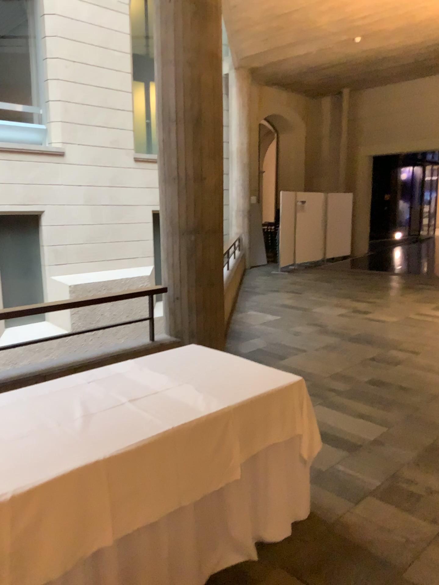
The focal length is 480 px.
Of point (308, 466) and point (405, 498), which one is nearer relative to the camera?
point (405, 498)

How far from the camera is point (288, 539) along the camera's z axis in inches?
92.6

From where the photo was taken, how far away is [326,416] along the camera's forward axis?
3.71 metres

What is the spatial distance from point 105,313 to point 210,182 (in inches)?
51.1

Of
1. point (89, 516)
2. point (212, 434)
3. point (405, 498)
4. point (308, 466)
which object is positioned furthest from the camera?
point (308, 466)

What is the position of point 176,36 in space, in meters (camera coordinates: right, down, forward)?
(-0.32, -1.88, 3.66)

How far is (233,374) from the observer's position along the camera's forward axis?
2.49 meters

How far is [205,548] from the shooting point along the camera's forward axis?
203 centimetres

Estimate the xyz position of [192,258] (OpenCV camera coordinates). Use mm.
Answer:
(-214, -224, 3904)

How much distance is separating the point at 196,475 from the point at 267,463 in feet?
1.43

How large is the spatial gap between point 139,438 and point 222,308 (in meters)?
2.64

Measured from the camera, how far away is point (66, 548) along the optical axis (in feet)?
5.09

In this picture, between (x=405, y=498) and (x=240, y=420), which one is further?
(x=405, y=498)

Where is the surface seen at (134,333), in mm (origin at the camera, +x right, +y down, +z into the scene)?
(-670, 381, 3883)

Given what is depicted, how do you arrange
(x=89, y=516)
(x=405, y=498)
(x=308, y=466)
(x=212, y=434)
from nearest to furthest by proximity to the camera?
(x=89, y=516), (x=212, y=434), (x=405, y=498), (x=308, y=466)

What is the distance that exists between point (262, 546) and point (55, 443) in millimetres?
1172

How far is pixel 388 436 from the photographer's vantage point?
336cm

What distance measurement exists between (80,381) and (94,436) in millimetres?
628

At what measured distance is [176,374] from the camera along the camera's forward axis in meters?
2.51

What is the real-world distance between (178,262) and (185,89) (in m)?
1.34

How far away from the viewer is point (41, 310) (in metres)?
3.23

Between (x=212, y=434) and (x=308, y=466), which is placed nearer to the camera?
(x=212, y=434)

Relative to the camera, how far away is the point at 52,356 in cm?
339
